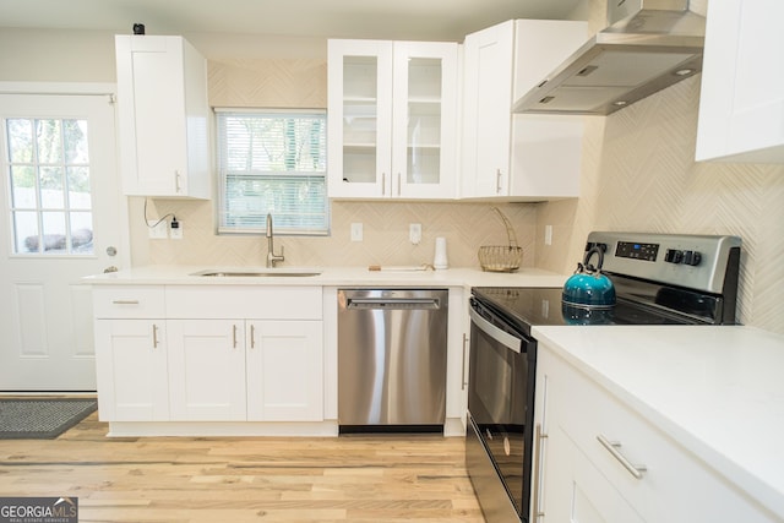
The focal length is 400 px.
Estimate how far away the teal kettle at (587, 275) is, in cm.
136.1
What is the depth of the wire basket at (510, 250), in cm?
241.0
